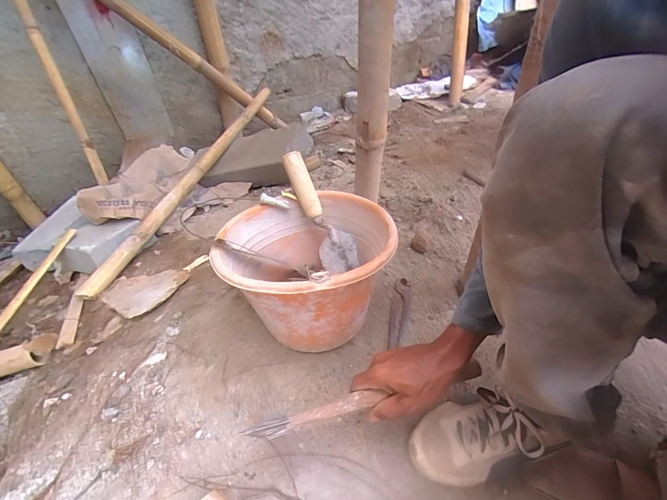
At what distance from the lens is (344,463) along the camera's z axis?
0.445 meters

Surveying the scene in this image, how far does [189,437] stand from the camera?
1.576 feet

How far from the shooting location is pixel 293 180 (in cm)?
59.1

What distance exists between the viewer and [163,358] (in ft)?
2.029

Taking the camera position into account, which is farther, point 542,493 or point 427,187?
point 427,187

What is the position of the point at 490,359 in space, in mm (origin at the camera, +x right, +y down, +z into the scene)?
(266, 186, 554)

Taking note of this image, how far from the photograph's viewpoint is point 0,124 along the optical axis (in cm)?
141.0

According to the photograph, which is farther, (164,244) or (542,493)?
(164,244)

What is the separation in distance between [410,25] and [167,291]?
6.420 feet

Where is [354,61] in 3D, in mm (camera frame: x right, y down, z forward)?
(126, -1112, 1930)

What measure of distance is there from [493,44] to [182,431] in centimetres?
250.6

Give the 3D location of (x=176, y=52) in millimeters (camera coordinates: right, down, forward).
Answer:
(-692, -867, 1438)

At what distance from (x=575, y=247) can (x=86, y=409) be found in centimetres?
75.0

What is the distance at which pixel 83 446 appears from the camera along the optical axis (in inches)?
20.61

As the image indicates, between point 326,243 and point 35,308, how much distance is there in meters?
0.957

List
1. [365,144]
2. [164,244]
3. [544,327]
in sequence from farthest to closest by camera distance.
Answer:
[164,244], [365,144], [544,327]

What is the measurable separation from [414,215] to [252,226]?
517 mm

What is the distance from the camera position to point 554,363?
0.283 metres

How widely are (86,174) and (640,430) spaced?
7.135 ft

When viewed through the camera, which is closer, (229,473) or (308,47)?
(229,473)

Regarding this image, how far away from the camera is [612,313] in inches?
9.05

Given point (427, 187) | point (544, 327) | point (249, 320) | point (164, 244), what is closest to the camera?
point (544, 327)

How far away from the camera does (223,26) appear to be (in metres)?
1.499
